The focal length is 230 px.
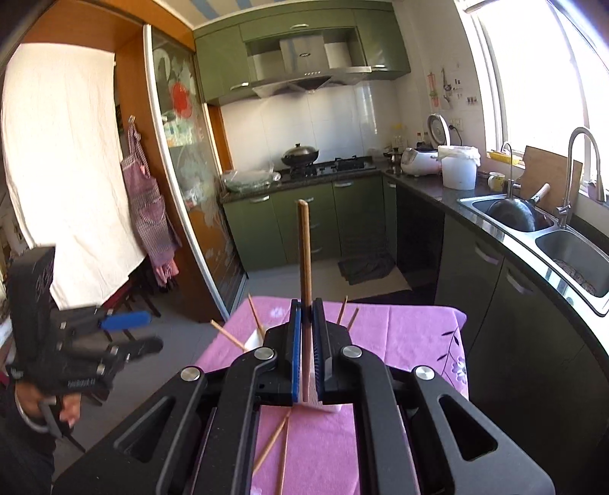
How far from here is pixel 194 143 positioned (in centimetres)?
144.0

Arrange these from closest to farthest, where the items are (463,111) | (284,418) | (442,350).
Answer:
(284,418)
(442,350)
(463,111)

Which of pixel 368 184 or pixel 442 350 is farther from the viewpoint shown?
pixel 368 184

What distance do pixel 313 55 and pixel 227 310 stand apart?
2137 mm

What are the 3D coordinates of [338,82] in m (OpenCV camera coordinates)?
(0.317, -1.494, 1.670)

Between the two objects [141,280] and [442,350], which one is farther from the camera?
[141,280]

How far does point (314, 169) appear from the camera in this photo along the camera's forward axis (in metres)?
1.89

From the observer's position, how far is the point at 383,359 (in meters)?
0.42

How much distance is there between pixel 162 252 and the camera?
124.9 cm

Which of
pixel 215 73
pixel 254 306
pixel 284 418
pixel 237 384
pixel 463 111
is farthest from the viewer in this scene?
pixel 215 73

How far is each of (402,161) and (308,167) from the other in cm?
84.7

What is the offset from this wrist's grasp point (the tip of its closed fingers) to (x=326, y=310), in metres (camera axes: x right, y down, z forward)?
(0.060, 0.115, 0.454)

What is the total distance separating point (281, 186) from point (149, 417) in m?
1.76

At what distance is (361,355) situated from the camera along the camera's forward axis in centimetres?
7.7

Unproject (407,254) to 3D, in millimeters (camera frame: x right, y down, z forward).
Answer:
(708, 22, 1467)

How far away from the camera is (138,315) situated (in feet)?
0.66

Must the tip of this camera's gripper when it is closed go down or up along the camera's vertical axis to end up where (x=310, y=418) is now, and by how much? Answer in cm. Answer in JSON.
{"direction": "down", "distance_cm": 25.9}

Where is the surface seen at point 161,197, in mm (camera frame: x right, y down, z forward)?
(-817, -312, 1162)

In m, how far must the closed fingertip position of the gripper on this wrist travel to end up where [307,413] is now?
0.34

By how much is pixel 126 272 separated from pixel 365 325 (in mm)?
1207

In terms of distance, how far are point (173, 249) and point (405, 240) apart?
1510 millimetres

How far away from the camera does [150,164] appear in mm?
1092

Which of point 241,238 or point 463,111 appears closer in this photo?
point 463,111

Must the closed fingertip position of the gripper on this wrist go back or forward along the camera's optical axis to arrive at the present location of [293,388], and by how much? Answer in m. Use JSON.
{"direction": "back", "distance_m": 0.060}

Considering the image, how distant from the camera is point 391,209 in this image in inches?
64.75

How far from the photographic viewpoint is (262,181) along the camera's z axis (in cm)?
180.7

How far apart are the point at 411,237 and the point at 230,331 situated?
120.9 centimetres
